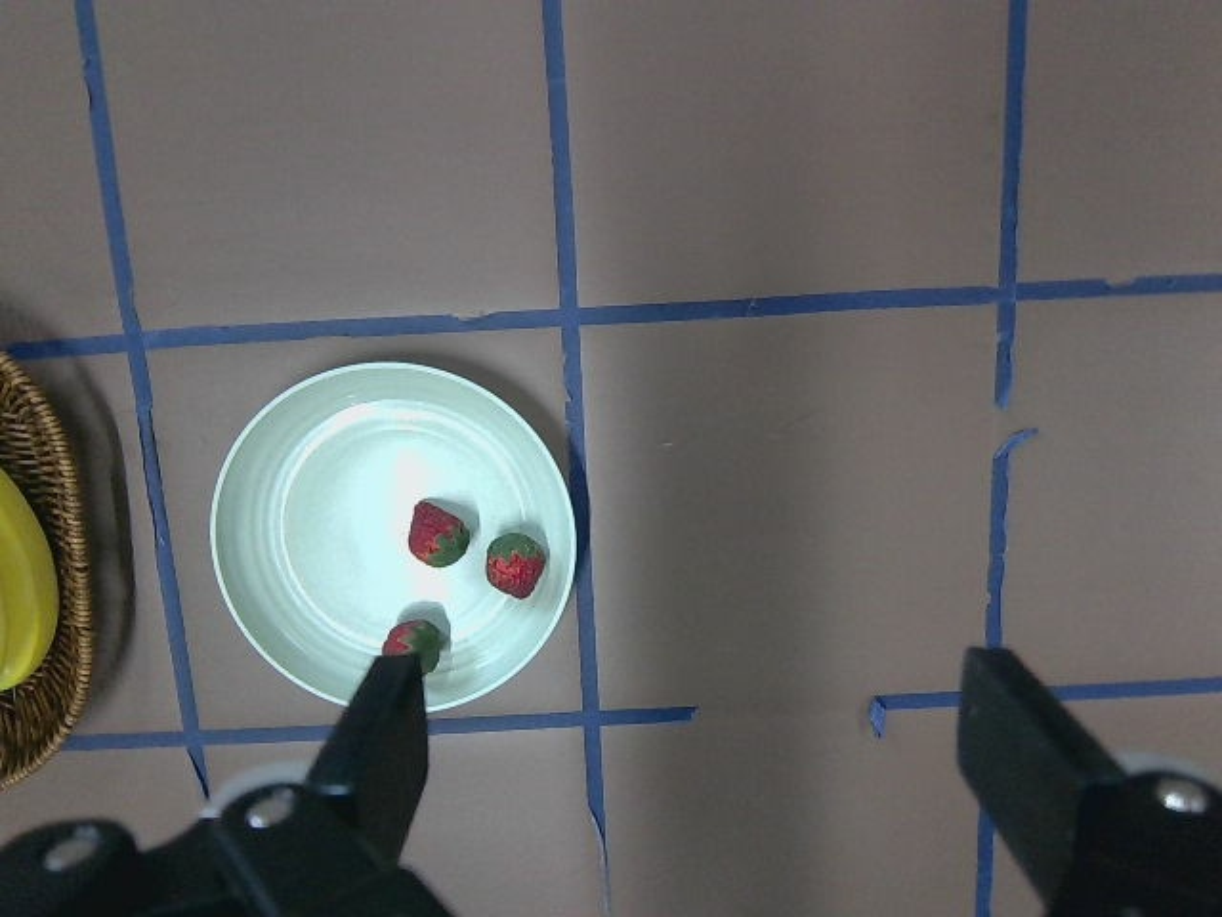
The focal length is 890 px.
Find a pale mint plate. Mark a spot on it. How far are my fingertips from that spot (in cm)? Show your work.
Where the fingertips would meet: pixel (690, 672), depth: about 15.9 cm
Pale mint plate: pixel (325, 476), depth: about 49.5 cm
Ahead = object depth - fingertip depth = 49.5 - 15.9 = 33.6 cm
Right of the fingertips: about -17.8 cm
Down from the fingertips: about -2.7 cm
Straight-line distance = sqrt(ahead^2 + right^2 + down^2) = sqrt(33.6^2 + (-17.8)^2 + (-2.7)^2) = 38.1 cm
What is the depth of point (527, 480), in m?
0.491
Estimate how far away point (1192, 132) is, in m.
0.473
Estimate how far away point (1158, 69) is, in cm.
46.6
